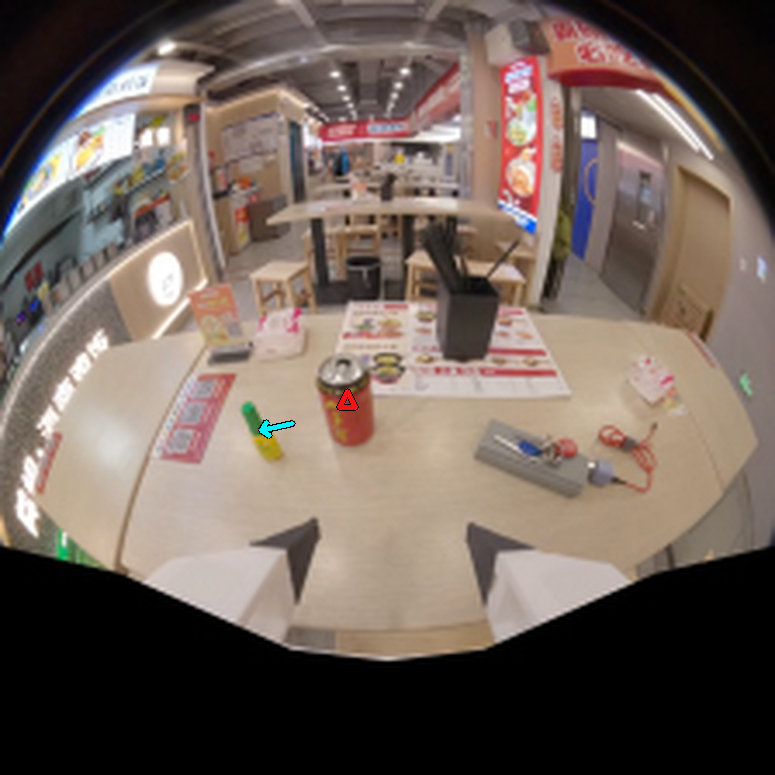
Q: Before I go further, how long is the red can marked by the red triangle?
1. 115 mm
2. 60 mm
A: 1.
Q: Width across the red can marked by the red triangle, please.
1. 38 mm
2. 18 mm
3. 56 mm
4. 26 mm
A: 3.
